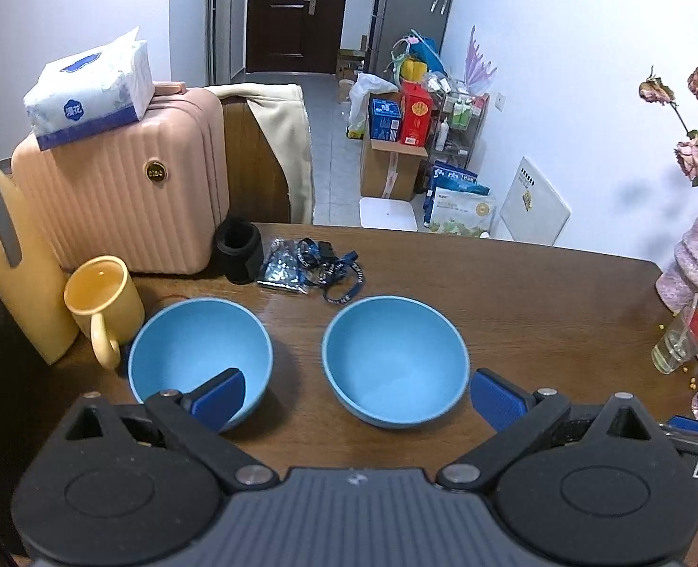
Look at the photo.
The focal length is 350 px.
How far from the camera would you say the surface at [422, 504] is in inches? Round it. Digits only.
2
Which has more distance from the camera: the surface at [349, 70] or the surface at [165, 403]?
surface at [349, 70]
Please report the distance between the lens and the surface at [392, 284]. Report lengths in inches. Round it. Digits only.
21
